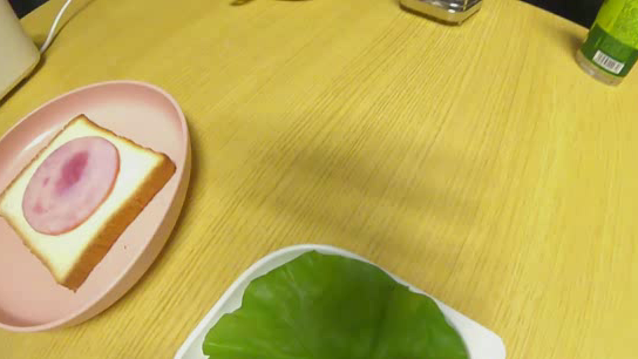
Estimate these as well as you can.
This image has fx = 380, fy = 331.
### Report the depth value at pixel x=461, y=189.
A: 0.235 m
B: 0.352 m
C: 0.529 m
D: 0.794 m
A

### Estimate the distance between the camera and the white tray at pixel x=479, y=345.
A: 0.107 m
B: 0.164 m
B

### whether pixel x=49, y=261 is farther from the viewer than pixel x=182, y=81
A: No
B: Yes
A

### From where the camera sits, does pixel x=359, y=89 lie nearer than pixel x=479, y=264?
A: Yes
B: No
B

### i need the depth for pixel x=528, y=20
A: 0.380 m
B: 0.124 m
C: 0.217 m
A

